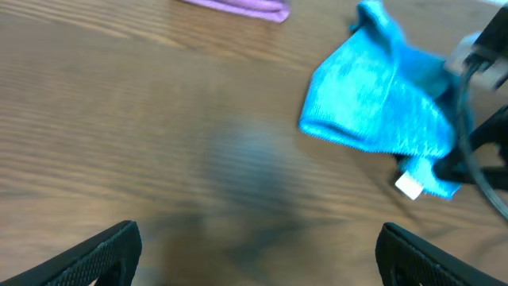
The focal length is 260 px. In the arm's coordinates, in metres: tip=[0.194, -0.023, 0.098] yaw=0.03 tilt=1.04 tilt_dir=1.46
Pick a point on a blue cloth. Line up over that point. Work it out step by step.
Blue cloth: pixel (379, 106)
Spot straight below the gripper: (219, 268)
Error right in the picture ≈ 0.149 m
Error up in the picture ≈ 0.151 m
Picture right, in the arm's axes = (cos(yaw), sin(yaw)) = (cos(0.03), sin(0.03)) = (1.000, 0.030)
Picture up, in the arm's axes = (-sin(yaw), cos(yaw)) = (-0.030, 1.000)
Move = error right × picture right + error up × picture up = 0.149 × (1.000, 0.030) + 0.151 × (-0.030, 1.000) = (0.144, 0.155) m
Goal = tip + move = (0.194, -0.023) + (0.144, 0.155) = (0.338, 0.132) m
Distance to move = √(0.144² + 0.155²) = 0.212 m
Lined up before the move (within 0.02 m)? 0.212 ≥ 0.02, so no
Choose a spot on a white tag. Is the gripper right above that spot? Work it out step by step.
White tag: pixel (406, 183)
Spot straight below the gripper: (219, 268)
Error right in the picture ≈ 0.174 m
Error up in the picture ≈ 0.078 m
Picture right, in the arm's axes = (cos(yaw), sin(yaw)) = (cos(0.03), sin(0.03)) = (1.000, 0.030)
Picture up, in the arm's axes = (-sin(yaw), cos(yaw)) = (-0.030, 1.000)
Move = error right × picture right + error up × picture up = 0.174 × (1.000, 0.030) + 0.078 × (-0.030, 1.000) = (0.172, 0.083) m
Goal = tip + move = (0.194, -0.023) + (0.172, 0.083) = (0.366, 0.060) m
Distance to move = √(0.172² + 0.083²) = 0.191 m
Lined up (within 0.02 m)? 0.191 ≥ 0.02, so no
